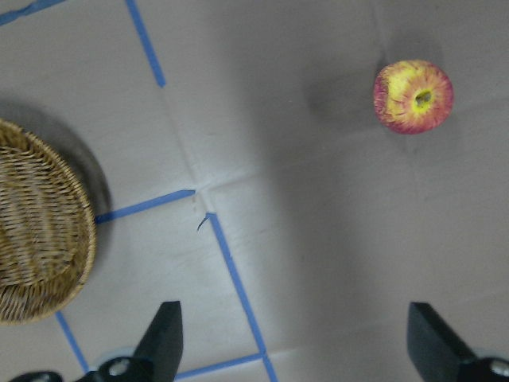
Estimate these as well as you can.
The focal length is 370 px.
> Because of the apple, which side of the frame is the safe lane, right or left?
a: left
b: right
a
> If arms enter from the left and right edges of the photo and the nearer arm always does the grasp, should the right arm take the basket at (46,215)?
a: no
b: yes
a
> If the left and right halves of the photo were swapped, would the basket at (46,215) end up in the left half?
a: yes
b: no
b
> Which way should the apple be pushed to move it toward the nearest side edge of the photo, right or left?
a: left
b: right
b
